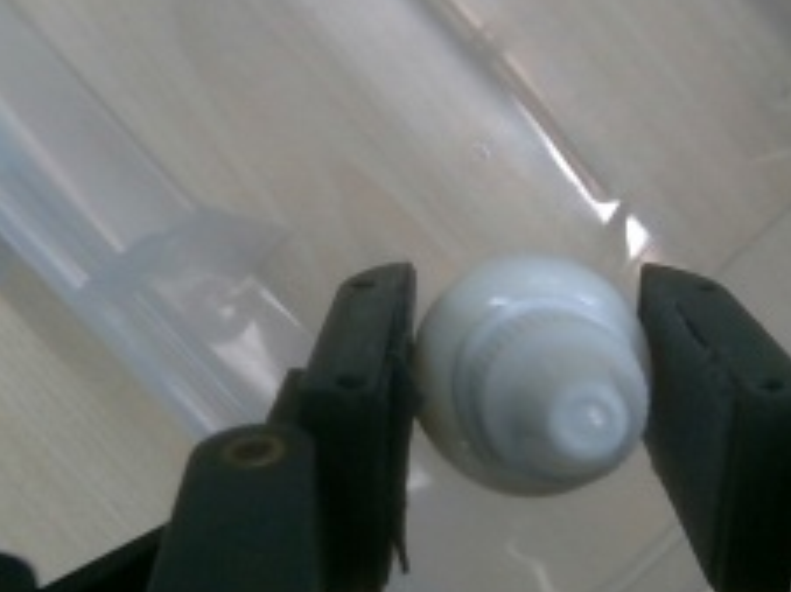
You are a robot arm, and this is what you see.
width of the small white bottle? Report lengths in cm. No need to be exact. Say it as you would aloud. Three centimetres.
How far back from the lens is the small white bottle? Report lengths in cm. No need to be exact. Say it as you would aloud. Eight centimetres.
